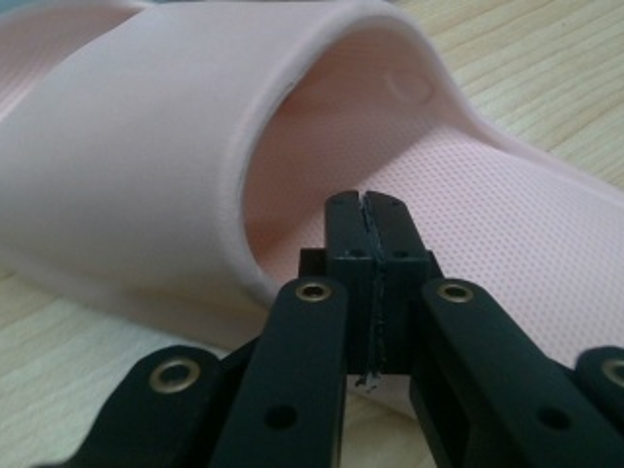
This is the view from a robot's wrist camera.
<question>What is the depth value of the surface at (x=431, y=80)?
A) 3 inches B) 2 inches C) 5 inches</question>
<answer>C)</answer>
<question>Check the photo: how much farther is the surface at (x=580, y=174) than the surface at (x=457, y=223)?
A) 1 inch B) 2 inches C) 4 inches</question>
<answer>A)</answer>
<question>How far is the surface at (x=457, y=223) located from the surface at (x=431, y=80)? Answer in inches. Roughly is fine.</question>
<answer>2 inches.</answer>
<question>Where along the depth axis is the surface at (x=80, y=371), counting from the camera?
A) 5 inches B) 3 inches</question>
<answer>A)</answer>
